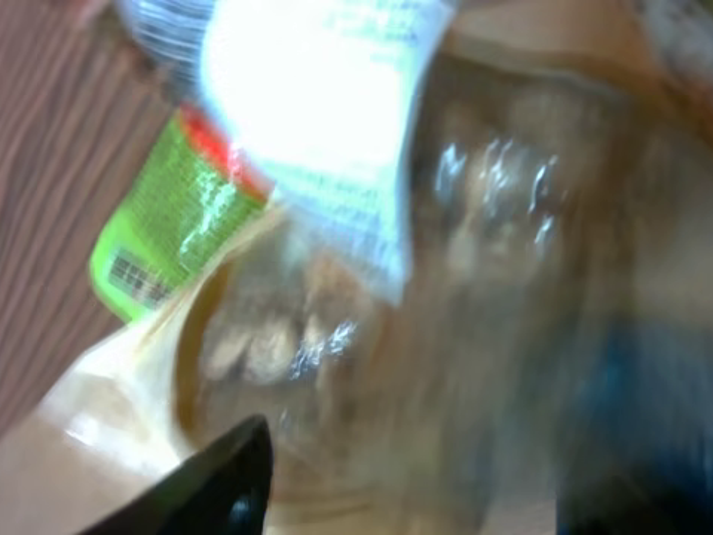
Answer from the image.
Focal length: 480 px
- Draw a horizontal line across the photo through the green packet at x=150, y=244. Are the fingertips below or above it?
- below
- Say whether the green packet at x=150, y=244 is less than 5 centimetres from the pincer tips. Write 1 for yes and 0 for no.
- 0
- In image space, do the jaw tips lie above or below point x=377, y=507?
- above
